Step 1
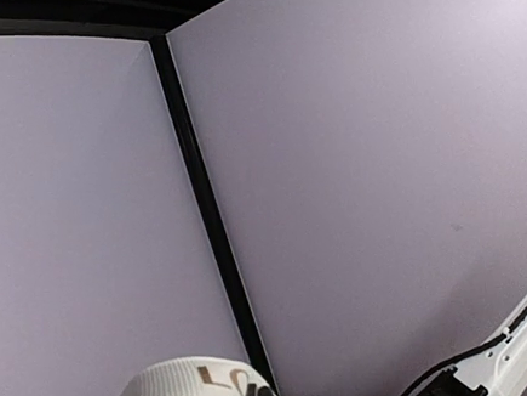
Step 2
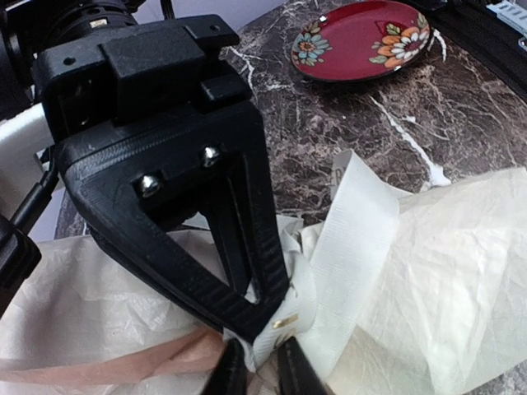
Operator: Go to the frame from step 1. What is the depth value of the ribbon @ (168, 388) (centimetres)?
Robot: 7.5cm
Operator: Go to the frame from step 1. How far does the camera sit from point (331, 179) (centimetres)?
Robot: 79.4cm
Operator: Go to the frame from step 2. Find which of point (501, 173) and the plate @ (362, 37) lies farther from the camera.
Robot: the plate @ (362, 37)
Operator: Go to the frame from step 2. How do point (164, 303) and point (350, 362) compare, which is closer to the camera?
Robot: point (350, 362)
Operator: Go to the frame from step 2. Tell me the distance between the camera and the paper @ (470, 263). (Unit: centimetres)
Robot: 7.4cm
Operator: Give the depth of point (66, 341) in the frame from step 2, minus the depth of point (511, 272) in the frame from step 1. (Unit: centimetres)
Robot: -53.8cm
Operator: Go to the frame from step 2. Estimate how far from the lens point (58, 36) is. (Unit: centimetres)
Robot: 8.9cm
